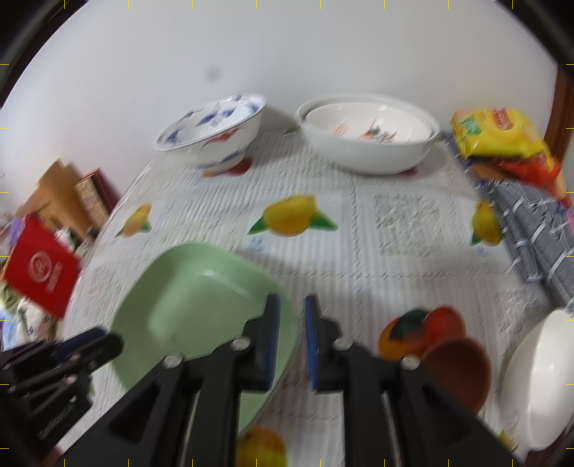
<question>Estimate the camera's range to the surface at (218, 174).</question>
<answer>Roughly 31.8 cm.</answer>
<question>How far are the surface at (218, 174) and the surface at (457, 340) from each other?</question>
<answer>Roughly 35.6 cm.</answer>
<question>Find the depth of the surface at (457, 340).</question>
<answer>Roughly 11.3 cm.</answer>
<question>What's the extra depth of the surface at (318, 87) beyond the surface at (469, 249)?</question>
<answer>Roughly 12.9 cm.</answer>
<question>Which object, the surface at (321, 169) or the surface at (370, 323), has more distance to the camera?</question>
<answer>The surface at (321, 169).</answer>
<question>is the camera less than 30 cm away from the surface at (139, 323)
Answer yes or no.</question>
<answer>Yes.</answer>
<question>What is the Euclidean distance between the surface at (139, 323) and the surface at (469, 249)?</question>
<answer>Roughly 33.2 cm.</answer>
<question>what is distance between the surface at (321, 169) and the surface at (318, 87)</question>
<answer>Roughly 17.4 cm.</answer>
